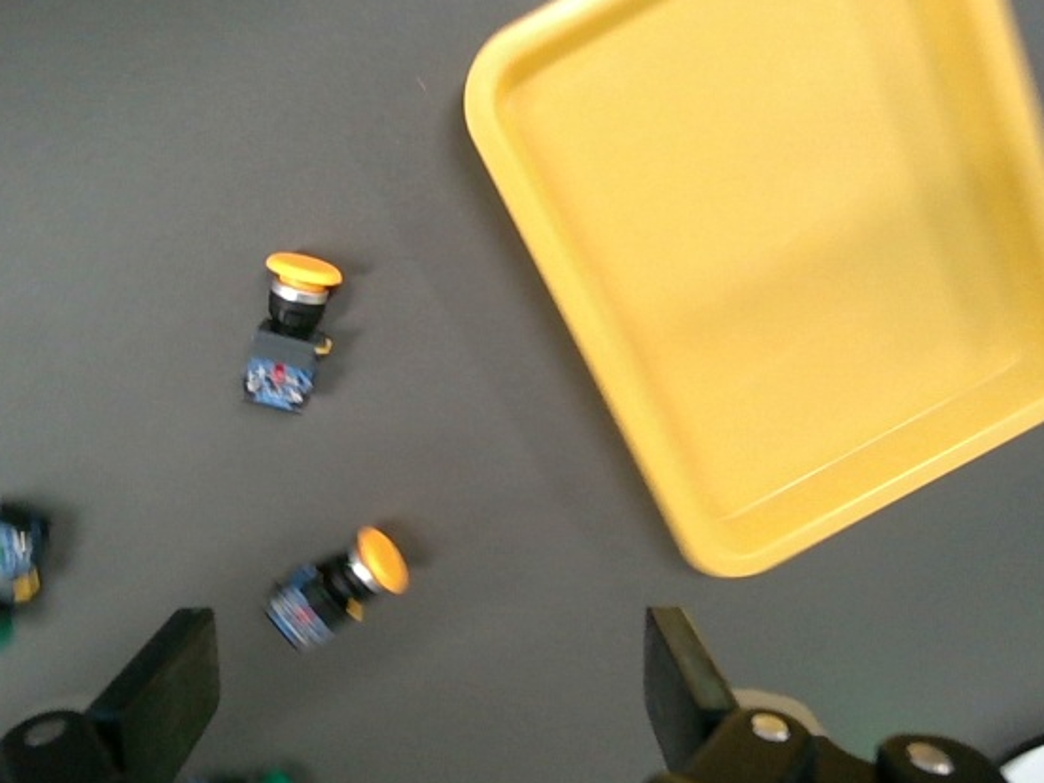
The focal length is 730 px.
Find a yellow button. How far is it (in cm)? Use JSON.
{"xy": [305, 273], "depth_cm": 36.4}
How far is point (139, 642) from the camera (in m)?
0.441
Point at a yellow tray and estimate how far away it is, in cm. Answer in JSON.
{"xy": [765, 146], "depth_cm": 39.3}
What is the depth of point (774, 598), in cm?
47.1
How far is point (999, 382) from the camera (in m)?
0.435
